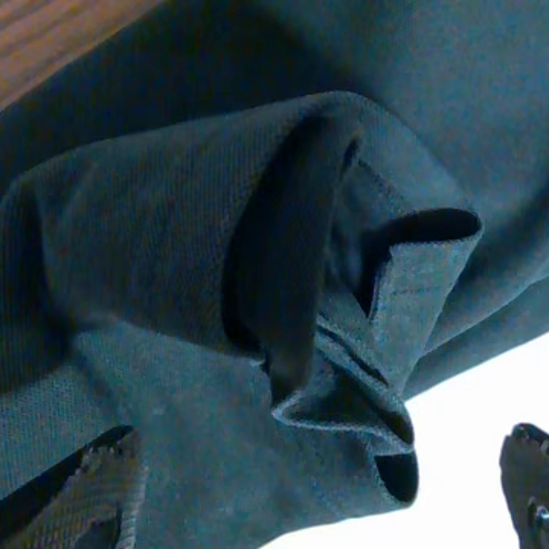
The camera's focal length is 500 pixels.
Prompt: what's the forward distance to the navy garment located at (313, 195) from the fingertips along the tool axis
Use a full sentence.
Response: Looking down the gripper's axis, the fingertips are behind the navy garment located at (313, 195) by 1.7 centimeters.

